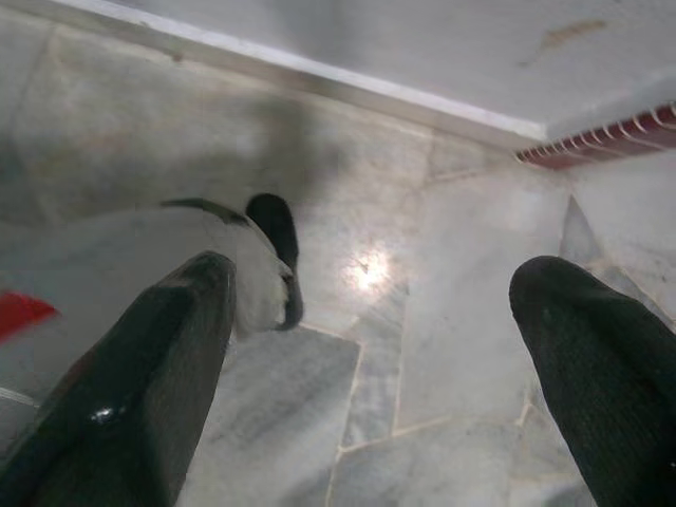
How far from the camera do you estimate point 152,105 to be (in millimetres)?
610

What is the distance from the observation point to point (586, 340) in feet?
0.24

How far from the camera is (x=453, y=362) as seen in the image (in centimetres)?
64.2

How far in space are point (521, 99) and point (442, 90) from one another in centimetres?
8.8

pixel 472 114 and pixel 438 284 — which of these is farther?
pixel 438 284

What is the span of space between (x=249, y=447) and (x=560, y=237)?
22.14 inches

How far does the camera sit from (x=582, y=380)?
0.07 metres

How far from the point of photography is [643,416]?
60 mm

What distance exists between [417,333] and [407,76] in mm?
360

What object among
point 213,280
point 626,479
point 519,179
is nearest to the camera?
point 626,479

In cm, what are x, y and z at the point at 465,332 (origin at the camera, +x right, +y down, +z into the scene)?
(19.4, 12.3, 63.8)

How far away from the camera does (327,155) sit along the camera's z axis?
61.4 centimetres

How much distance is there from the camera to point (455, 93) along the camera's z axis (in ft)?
1.57

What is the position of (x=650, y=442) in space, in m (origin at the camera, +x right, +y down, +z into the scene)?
(0.044, 0.027, 0.060)

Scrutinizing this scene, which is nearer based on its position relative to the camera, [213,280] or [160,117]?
[213,280]

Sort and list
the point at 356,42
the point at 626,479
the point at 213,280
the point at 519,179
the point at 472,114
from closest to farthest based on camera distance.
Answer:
the point at 626,479 → the point at 213,280 → the point at 356,42 → the point at 472,114 → the point at 519,179

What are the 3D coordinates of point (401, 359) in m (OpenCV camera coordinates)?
(0.100, 0.164, 0.640)

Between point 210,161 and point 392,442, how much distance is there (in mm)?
501

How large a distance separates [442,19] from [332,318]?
0.42 meters

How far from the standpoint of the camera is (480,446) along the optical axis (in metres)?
0.65

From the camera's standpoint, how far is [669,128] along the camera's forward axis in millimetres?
345

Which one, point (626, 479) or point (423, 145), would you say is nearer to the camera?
point (626, 479)

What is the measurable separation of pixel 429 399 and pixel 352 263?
9.41 inches
